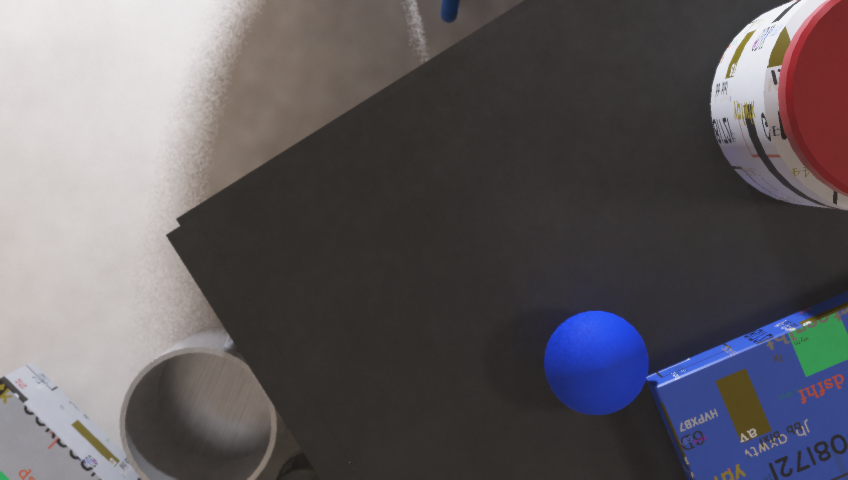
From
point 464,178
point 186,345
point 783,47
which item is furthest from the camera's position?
point 186,345

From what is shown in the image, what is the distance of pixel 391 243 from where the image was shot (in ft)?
2.088

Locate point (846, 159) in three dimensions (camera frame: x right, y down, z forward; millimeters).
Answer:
(144, -27, 510)

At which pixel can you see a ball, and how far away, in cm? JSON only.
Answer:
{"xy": [596, 363], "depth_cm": 59.6}

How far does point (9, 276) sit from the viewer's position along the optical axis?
92.5 centimetres

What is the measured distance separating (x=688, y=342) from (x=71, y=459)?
394 mm

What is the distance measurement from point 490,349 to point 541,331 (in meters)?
0.023

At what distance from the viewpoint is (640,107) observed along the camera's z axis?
63.3cm

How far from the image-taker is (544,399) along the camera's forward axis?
0.640 metres

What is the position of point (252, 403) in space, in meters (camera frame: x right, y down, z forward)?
(-0.106, 0.101, 0.924)

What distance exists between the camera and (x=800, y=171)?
528 millimetres

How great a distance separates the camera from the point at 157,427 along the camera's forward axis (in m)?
0.905

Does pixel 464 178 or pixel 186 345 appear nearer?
pixel 464 178

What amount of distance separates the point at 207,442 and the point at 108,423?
0.063 metres

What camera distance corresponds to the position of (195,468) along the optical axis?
89.4 cm

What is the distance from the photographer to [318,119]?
919 millimetres

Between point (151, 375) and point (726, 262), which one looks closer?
point (726, 262)

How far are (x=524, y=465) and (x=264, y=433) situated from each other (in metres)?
0.318
